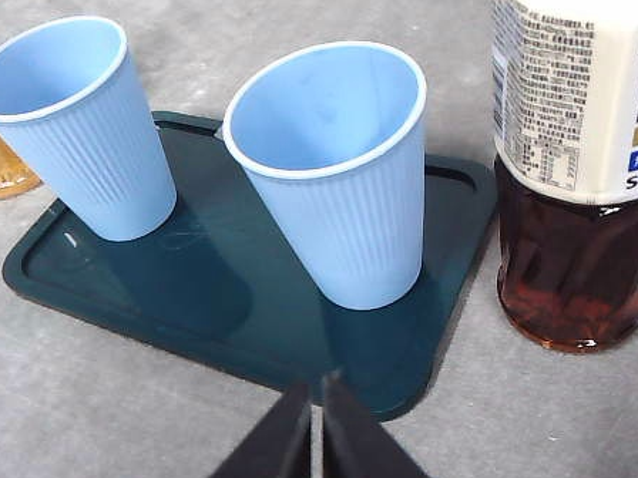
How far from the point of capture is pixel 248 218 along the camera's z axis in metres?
0.375

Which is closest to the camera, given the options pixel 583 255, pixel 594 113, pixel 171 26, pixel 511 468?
pixel 594 113

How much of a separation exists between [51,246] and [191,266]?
0.099 metres

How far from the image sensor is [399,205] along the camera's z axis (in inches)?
10.28

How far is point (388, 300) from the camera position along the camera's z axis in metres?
0.312

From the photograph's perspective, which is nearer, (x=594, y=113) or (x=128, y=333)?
(x=594, y=113)

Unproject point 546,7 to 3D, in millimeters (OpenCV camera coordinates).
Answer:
(59, -60, 169)

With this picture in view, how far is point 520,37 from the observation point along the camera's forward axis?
0.594 feet

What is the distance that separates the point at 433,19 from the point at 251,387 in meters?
0.302

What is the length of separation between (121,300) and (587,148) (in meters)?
0.256

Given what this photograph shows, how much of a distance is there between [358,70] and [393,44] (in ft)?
0.622

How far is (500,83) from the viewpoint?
208mm

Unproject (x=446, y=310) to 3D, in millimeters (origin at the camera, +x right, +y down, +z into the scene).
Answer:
(60, 34, 303)

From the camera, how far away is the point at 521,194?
0.229m

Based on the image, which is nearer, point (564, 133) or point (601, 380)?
point (564, 133)

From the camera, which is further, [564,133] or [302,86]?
[302,86]

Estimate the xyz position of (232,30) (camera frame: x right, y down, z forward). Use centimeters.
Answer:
(-6.9, -16.7, 51.5)

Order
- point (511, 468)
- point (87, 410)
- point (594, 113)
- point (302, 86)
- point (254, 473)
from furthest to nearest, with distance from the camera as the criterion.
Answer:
1. point (87, 410)
2. point (302, 86)
3. point (511, 468)
4. point (594, 113)
5. point (254, 473)

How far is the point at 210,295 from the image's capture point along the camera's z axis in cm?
34.4

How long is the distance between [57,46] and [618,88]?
0.288 meters

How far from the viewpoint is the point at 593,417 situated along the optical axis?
0.872ft

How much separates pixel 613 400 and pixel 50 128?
278 mm

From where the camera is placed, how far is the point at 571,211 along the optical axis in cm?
21.9
